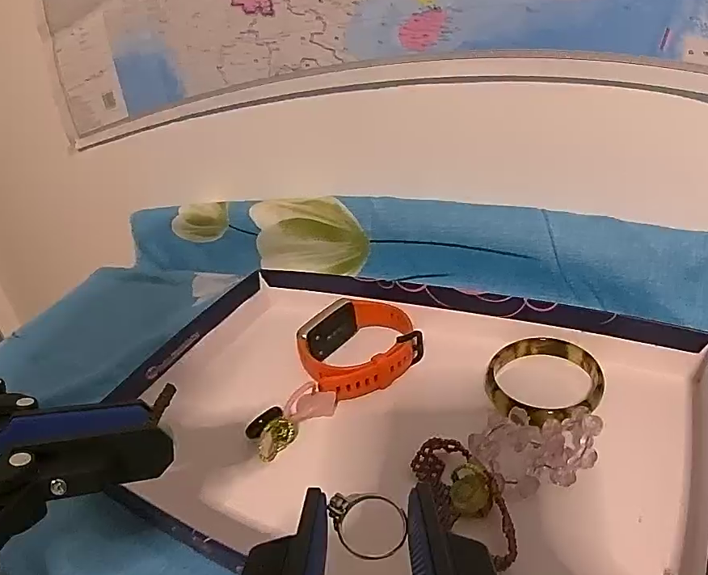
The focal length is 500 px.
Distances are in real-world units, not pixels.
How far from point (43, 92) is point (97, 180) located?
173mm

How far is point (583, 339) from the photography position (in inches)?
9.66

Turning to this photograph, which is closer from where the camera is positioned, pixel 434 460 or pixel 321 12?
pixel 434 460

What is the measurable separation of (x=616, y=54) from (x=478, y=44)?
0.298 ft

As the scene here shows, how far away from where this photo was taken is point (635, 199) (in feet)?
0.953

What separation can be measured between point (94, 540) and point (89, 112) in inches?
21.01

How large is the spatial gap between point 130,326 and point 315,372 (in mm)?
204

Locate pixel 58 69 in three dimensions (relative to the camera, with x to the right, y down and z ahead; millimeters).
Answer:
(-385, -310, 530)

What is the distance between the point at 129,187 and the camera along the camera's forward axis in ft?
1.870

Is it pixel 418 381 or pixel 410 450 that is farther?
pixel 418 381

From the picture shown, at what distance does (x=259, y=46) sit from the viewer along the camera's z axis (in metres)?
0.383

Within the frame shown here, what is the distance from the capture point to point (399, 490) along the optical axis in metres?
0.199

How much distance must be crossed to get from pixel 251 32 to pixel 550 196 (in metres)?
0.275

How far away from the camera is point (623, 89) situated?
0.863 feet

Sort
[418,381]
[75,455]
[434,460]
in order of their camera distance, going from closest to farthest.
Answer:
[75,455]
[434,460]
[418,381]

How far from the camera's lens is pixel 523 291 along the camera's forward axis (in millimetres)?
333

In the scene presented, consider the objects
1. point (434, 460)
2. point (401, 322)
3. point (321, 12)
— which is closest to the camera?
point (434, 460)

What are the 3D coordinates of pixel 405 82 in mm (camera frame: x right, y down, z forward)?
(36, -152, 340)

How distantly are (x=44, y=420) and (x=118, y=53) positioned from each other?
479 mm

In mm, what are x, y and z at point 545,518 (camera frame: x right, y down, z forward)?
(77, 89, 171)

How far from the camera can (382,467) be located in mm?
212

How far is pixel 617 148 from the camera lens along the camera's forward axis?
0.930ft

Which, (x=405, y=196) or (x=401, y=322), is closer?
(x=401, y=322)
